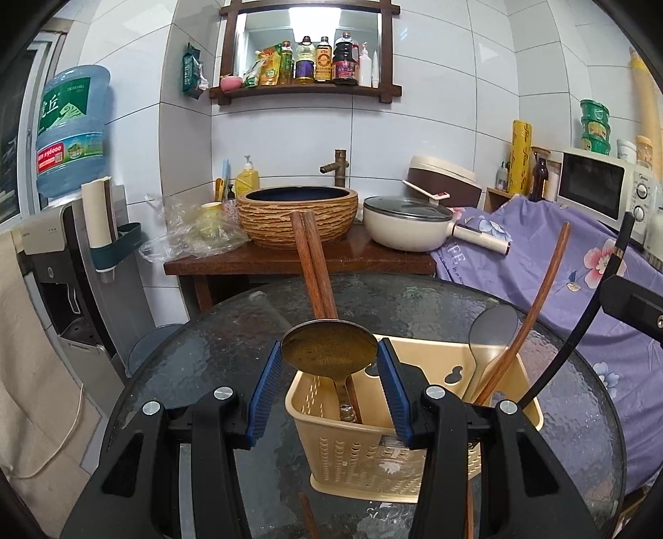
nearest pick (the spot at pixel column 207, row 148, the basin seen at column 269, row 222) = The basin seen at column 269, row 222.
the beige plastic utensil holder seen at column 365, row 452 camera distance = 11.5cm.
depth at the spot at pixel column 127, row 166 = 54.3cm.
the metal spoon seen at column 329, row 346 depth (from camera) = 11.4cm.
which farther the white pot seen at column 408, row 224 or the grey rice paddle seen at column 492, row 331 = The white pot.
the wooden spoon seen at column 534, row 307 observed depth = 13.0cm.
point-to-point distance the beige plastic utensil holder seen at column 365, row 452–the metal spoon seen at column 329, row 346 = 6.7cm.
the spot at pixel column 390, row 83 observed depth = 79.1cm.
